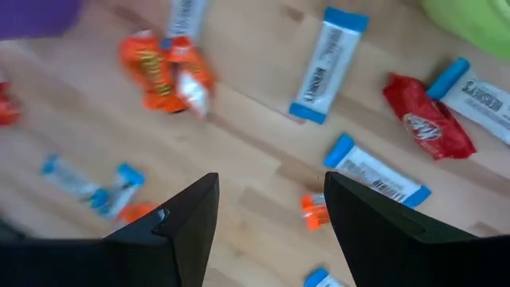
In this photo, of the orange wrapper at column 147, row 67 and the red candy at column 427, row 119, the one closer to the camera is the red candy.
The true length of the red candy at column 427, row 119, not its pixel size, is 8.7 cm.
